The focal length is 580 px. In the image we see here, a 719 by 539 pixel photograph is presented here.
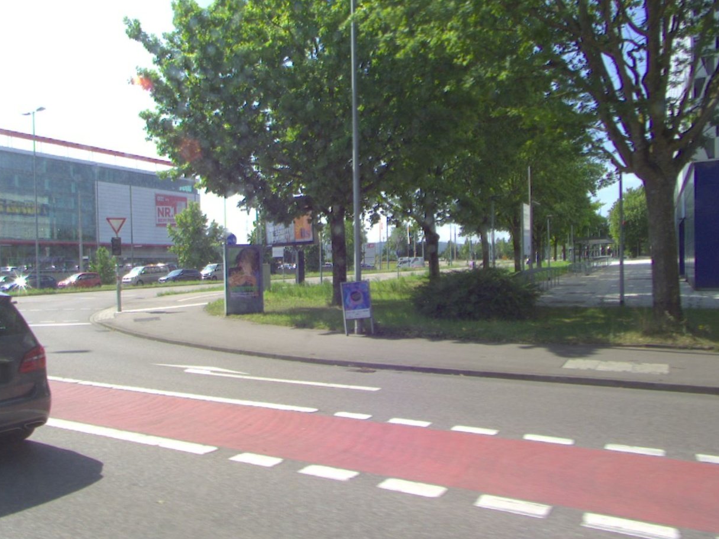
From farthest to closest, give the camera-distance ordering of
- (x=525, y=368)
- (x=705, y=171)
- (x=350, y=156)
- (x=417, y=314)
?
(x=705, y=171), (x=417, y=314), (x=350, y=156), (x=525, y=368)

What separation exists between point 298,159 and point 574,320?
10.4m

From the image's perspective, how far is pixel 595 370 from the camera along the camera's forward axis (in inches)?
389

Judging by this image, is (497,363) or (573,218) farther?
(573,218)

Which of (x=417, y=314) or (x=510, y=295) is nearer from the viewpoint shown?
(x=510, y=295)

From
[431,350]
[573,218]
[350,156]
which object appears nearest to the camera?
[431,350]

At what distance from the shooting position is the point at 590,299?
73.3 ft

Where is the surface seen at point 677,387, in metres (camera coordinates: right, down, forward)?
(4.40, 1.58, 8.69)

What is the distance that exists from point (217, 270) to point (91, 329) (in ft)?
143

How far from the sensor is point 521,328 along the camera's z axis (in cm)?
1429

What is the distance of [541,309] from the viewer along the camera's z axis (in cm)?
1894

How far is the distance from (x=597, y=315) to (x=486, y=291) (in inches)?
123

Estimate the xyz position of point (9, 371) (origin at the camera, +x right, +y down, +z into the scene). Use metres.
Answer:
(-2.87, 0.80, 4.46)

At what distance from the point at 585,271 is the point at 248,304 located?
31634 millimetres

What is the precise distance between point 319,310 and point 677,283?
37.5 feet

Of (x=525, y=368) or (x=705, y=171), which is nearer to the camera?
(x=525, y=368)

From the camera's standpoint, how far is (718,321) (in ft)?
49.3

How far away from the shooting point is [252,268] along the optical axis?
20.3 meters

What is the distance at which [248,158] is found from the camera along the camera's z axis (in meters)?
20.1

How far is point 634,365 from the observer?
33.7 ft

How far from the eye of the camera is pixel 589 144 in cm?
1212

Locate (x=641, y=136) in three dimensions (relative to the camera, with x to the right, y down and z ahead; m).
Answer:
(5.25, -2.41, 11.73)

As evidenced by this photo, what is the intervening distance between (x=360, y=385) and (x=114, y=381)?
3.88m
